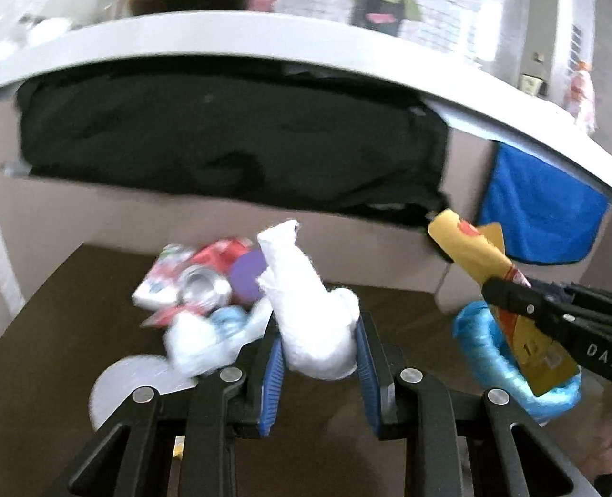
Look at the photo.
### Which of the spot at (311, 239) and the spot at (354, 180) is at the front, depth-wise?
I'd say the spot at (354, 180).

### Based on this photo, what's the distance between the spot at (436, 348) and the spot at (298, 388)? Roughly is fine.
It comes to 19cm.

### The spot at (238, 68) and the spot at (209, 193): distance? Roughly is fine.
About 16cm apart.

